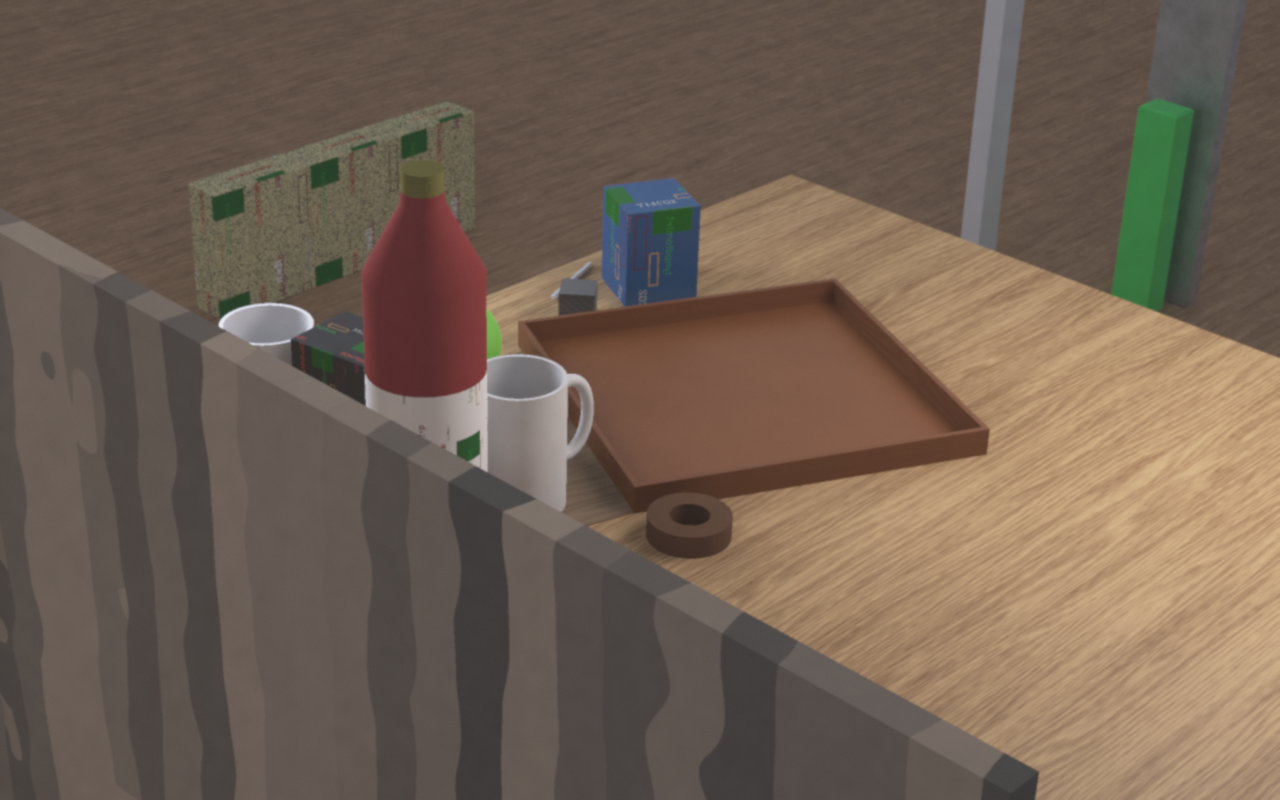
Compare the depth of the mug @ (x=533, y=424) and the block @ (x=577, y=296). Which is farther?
The block.

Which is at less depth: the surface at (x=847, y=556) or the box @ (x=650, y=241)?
The surface at (x=847, y=556).

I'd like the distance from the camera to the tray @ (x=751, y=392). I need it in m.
1.88 m.

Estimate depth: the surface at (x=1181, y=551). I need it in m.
1.68 m.

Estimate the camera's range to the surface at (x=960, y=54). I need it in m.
5.11 m.

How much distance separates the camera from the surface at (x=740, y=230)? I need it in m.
2.19 m.

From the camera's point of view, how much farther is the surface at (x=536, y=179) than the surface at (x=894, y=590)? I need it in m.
2.75 m.

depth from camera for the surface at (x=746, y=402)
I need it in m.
1.87 m.

